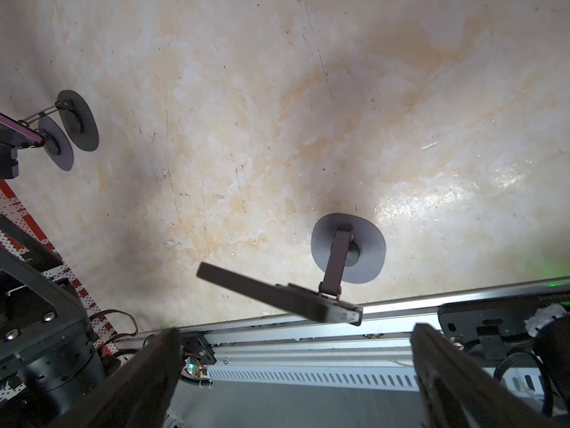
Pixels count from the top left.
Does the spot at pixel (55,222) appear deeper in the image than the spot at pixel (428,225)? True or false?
True.
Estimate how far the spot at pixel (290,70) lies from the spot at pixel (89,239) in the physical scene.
approx 0.543 metres
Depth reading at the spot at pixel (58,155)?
Roughly 0.441 metres from the viewpoint.
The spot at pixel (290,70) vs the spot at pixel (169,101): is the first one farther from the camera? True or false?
False.
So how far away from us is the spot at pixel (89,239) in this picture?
0.524 metres.
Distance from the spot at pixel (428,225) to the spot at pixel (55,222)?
Looks like 0.726 metres.
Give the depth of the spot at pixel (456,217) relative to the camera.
0.206 metres, roughly.
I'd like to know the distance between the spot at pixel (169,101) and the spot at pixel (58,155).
It comes to 0.301 metres.
